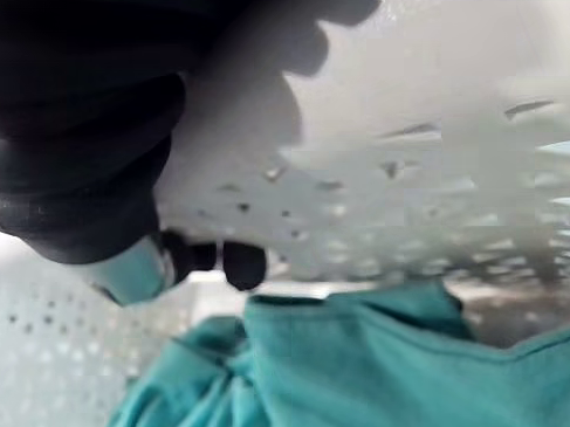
whats closer to the camera the spot at pixel <330, 349> or the spot at pixel <515, 116>
A) the spot at pixel <330, 349>
B) the spot at pixel <515, 116>
=> B)
depth check: the spot at pixel <310, 191> vs the spot at pixel <32, 359>, which is farther
A) the spot at pixel <32, 359>
B) the spot at pixel <310, 191>
=> A)
How far into the scene is the spot at pixel <201, 180>, counting from the camera?
A) 9.5 centimetres
B) 4.5 centimetres
=> A)
depth of the spot at pixel <418, 288>
A) 9.2 centimetres
B) 5.8 centimetres
C) 14.7 centimetres
=> C)
Quick check: how far is the spot at pixel <32, 359> from the spot at pixel <201, 180>?
A) 7.1 centimetres
B) 3.8 centimetres
C) 2.0 centimetres
D) 13.2 centimetres
=> D)
What's the distance from my viewpoint to the spot at pixel <290, 256>?
A) 26.6 centimetres
B) 14.1 centimetres
=> B)
